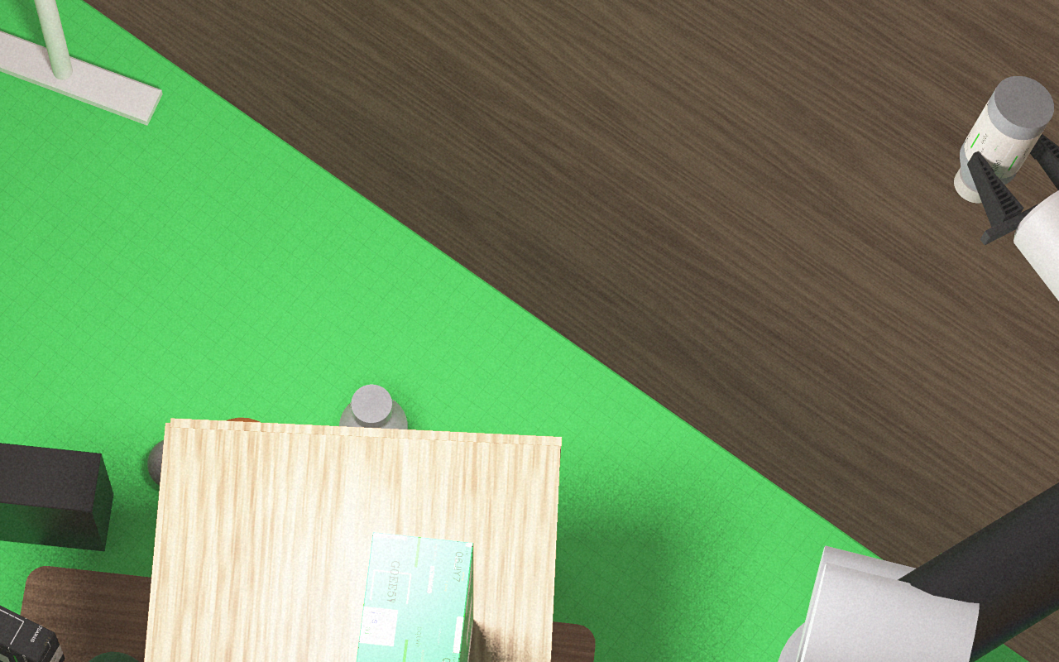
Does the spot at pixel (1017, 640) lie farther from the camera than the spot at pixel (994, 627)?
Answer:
Yep.
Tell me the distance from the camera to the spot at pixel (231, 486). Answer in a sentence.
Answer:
I'd estimate 2.40 metres.
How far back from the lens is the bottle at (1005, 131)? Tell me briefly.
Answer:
Estimated at 2.43 metres.
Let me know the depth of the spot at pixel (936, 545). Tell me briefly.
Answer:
Roughly 3.47 metres from the viewpoint.
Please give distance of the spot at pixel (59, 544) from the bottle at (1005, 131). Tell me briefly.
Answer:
Straight line: 0.79 metres.
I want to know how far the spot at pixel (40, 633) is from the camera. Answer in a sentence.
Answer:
I'd say 2.57 metres.
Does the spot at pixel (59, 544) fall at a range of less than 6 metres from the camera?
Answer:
Yep.
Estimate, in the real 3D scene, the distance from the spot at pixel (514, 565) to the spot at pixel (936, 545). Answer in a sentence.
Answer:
I'd say 1.17 metres.
